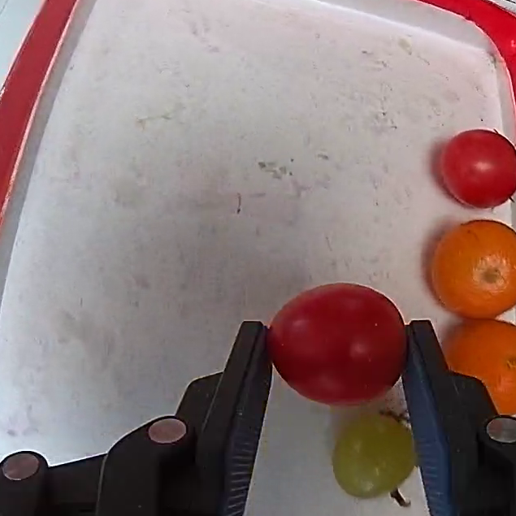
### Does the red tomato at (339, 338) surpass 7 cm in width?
No

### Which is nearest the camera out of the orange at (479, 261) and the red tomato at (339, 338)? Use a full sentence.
Of the red tomato at (339, 338) and the orange at (479, 261), the one nearer the lens is the red tomato.

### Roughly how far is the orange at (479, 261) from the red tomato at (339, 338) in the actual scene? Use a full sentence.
The straight-line distance between the orange at (479, 261) and the red tomato at (339, 338) is 75 mm.

